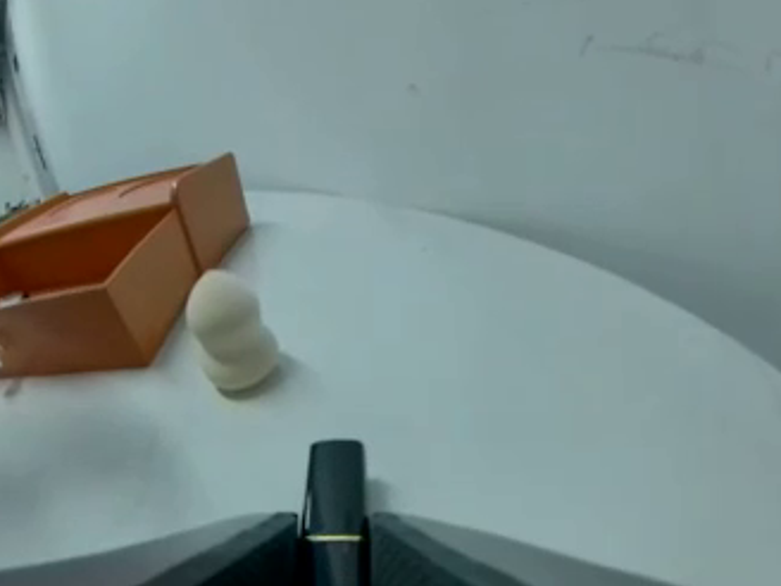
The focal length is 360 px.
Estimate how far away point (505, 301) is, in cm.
21.8
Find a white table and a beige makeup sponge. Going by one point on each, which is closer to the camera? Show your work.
White table: at (601, 437), depth ≈ 13.1 cm
Beige makeup sponge: at (229, 332), depth ≈ 15.7 cm
Compare the depths: 13.1 < 15.7
Answer: white table
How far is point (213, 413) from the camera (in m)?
0.169
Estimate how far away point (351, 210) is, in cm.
39.0
